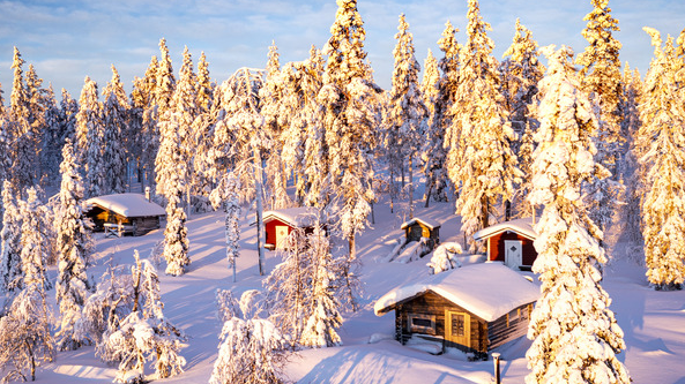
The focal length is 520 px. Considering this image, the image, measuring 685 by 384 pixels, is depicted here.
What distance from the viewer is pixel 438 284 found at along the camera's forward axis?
23237 millimetres

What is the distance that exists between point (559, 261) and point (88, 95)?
5931cm

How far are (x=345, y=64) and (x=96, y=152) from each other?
3731cm

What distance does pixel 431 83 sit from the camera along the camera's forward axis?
68765 millimetres

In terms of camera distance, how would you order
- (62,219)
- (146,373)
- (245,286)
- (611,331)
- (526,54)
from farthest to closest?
(526,54) > (245,286) > (62,219) > (146,373) > (611,331)

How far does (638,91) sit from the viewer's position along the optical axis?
79.5m

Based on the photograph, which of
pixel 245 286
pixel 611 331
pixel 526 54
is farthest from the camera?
pixel 526 54

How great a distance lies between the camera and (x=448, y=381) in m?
19.0

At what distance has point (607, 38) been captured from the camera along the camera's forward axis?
3585cm

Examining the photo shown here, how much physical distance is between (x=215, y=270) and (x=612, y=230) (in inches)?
1441

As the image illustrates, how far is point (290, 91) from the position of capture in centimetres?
4738

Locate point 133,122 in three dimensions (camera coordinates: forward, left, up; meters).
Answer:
(73.36, 29.82, 9.86)

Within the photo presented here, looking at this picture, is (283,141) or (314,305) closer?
(314,305)

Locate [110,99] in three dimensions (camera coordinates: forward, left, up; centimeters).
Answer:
(6450, 2912, 1156)

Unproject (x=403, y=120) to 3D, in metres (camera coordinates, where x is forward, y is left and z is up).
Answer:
(48.44, -5.60, 6.57)

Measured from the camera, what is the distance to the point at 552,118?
14.6 meters

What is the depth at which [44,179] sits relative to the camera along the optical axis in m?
73.4

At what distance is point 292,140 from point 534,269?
33.6 m

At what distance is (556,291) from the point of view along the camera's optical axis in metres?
14.5

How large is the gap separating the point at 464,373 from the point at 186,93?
139 ft

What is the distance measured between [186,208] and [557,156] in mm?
54082

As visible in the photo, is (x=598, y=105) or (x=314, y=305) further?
(x=598, y=105)

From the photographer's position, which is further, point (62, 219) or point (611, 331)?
point (62, 219)
